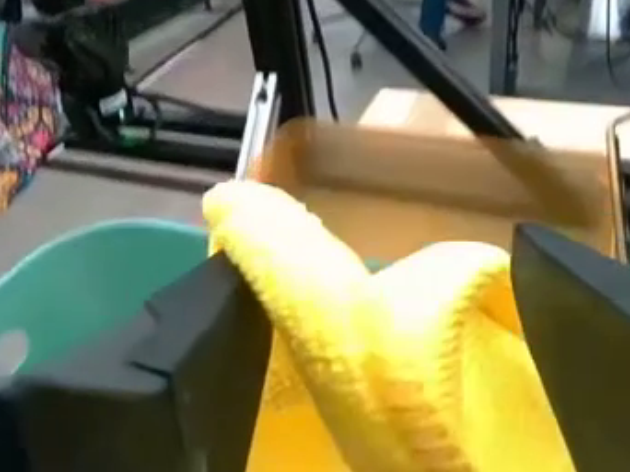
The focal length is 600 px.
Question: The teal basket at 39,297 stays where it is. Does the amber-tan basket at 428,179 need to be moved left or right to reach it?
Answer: left

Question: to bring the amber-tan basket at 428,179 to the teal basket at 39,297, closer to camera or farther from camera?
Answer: closer

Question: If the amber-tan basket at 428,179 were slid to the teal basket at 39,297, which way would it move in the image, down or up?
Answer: down

